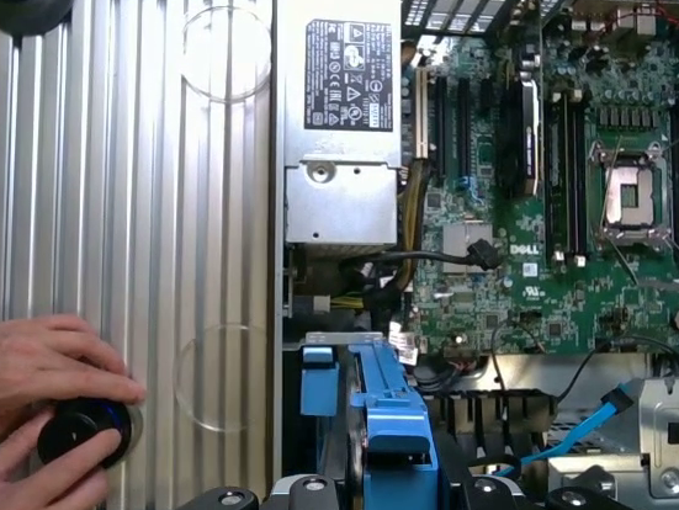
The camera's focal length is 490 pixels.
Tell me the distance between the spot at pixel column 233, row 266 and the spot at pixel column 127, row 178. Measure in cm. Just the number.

12.3

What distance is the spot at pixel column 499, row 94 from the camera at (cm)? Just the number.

43.2

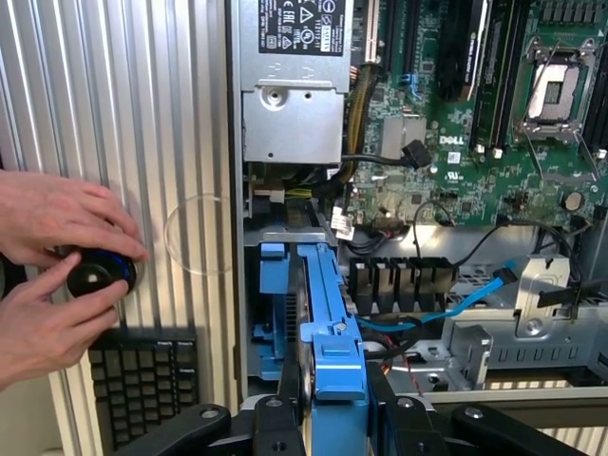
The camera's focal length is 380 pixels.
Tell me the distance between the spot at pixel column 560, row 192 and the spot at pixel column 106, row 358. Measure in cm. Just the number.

55.0

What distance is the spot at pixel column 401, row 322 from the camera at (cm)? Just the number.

33.9

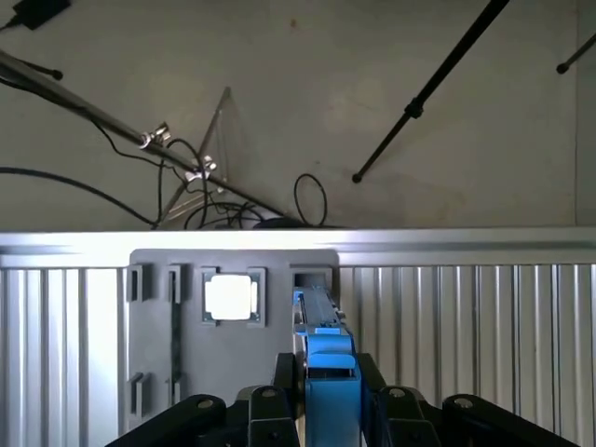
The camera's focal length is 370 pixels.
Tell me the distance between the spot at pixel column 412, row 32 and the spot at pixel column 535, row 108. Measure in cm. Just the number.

49.3

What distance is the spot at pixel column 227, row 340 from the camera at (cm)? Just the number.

36.3

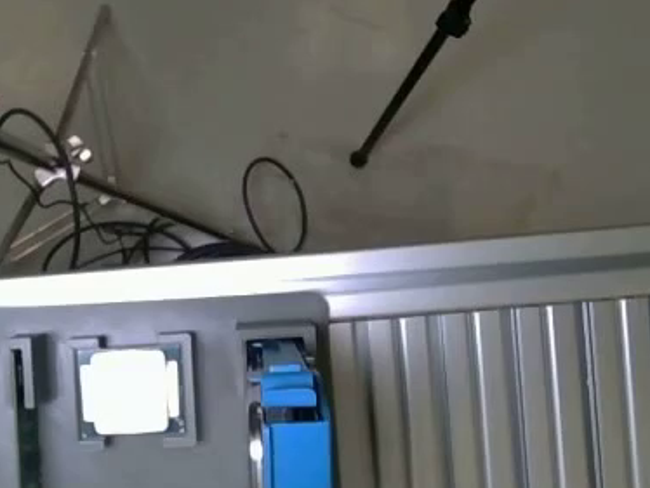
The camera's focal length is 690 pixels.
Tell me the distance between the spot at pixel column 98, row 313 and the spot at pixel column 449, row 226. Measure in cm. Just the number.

95.9

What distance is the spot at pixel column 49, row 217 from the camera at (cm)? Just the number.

109.1

